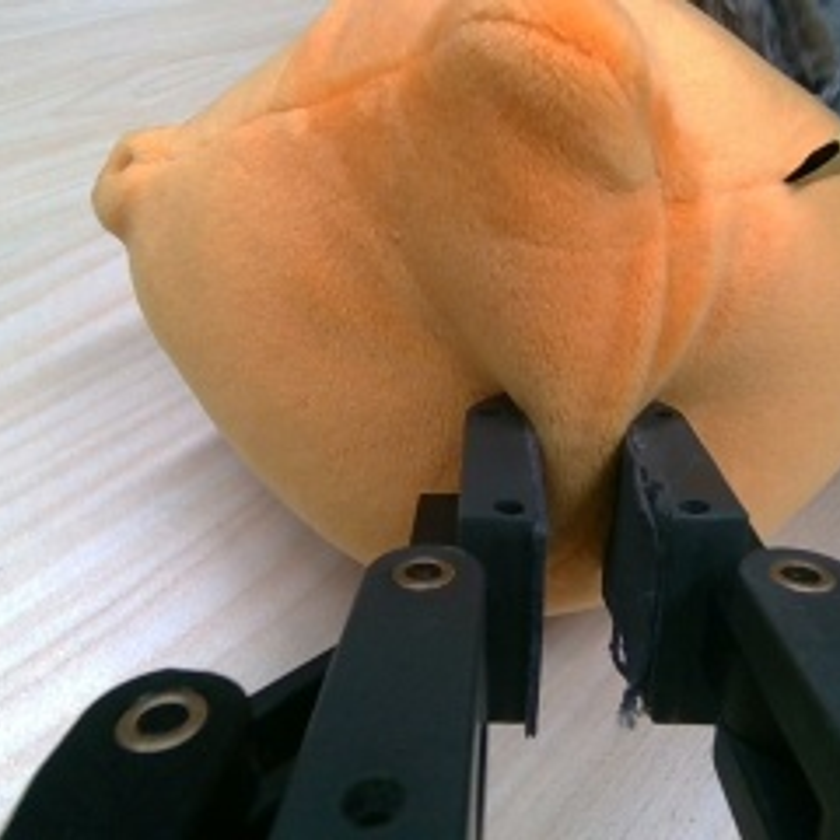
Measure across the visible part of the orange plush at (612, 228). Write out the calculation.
Actual size ≈ 9.5 cm
Opposite edges: (249, 465), (812, 99)
Apparent size = √((812 - 249)² + (465 - 99)²) = 672 px
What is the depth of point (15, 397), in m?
0.172
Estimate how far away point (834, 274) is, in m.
0.098
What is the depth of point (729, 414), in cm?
10.4
